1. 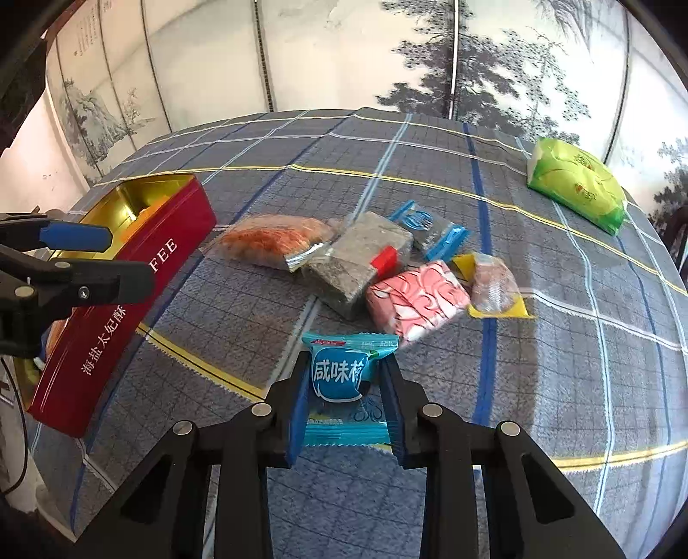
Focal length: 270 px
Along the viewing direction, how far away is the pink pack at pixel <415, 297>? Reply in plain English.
Close to 12.4 cm.
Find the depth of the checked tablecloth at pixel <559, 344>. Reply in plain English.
12.5 cm from the camera.
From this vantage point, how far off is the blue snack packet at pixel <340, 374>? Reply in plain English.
Depth: 9.6 cm.
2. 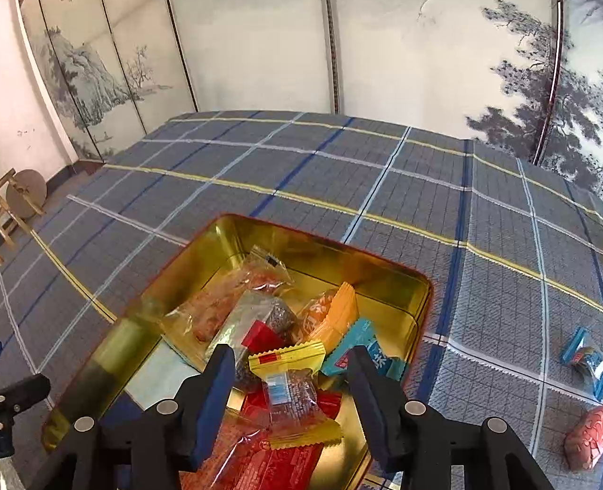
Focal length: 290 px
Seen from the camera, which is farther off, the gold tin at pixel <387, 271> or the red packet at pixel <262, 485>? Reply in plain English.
My answer is the gold tin.
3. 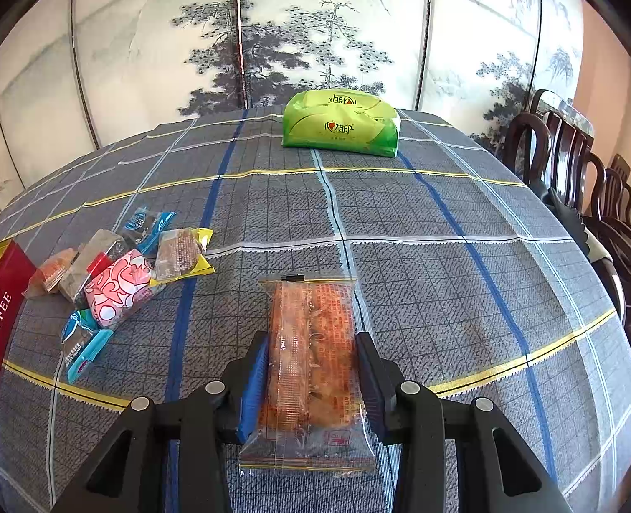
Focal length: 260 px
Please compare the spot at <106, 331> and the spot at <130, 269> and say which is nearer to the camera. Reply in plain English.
It looks like the spot at <106, 331> is nearer.
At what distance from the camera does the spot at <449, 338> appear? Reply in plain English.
About 12.9 cm.
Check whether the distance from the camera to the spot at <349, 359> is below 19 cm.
yes
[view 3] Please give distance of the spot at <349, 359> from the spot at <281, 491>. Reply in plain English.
About 7.0 cm apart.
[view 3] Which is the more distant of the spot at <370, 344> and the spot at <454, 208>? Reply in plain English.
The spot at <454, 208>, I'd say.
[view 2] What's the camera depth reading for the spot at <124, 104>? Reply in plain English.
108.0 cm from the camera.
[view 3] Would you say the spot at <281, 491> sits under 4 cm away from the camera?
no
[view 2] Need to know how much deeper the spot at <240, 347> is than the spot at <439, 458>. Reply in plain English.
Just about 11.2 cm.
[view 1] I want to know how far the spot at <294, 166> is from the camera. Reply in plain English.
Estimated at 27.0 cm.
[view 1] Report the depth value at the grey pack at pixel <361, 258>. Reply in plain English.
Roughly 14.0 cm from the viewpoint.
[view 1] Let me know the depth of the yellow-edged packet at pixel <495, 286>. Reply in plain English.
13.1 cm from the camera.
